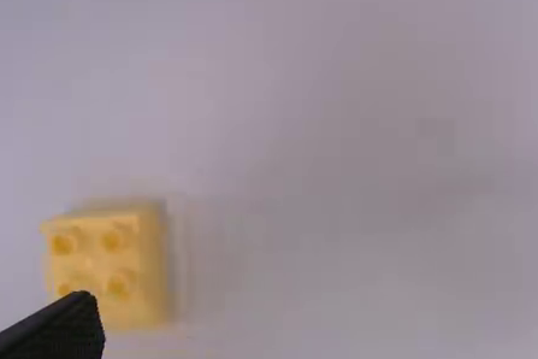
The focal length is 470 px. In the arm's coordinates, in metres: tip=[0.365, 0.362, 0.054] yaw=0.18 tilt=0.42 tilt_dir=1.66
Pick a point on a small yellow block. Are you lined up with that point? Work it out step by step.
Small yellow block: pixel (106, 252)
Going straight down, the gripper lands at: (317, 229)
Error right in the image ≈ -0.071 m
Error up in the image ≈ -0.003 m
Image right, in the arm's axes = (cos(yaw), sin(yaw)) = (cos(0.18), sin(0.18)) = (0.984, 0.179)
Image up, in the arm's axes = (-sin(yaw), cos(yaw)) = (-0.179, 0.984)
Move = error right × image right + error up × image up = -0.071 × (0.984, 0.179) + (-0.003) × (-0.179, 0.984) = (-0.069, -0.016) m
Target = tip + move = (0.365, 0.362) + (-0.069, -0.016) = (0.296, 0.346) m
Distance to move = √((-0.069)² + (-0.016)²) = 0.071 m
Lined up (within 0.02 m)? 0.071 ≥ 0.02, so no
